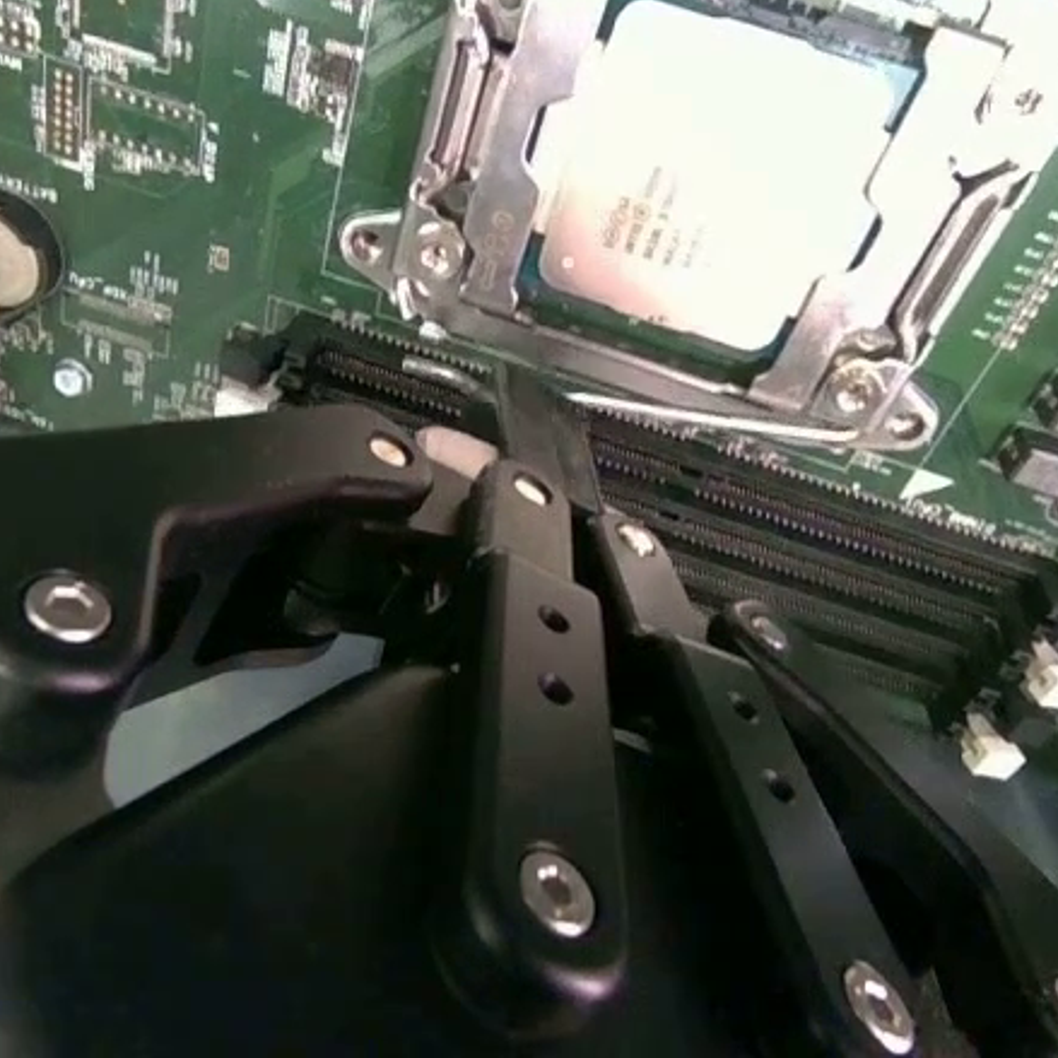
**Question:** Which horizontal direction in the frame leads the socket to the metal retention bracket?
1) right
2) left
**Answer:** 1

**Question:** To get to the cpu, must the socket move right or left in the picture?
1) left
2) right
**Answer:** 2

**Question:** is the cpu less than 10 cm across
1) Yes
2) No
**Answer:** 1

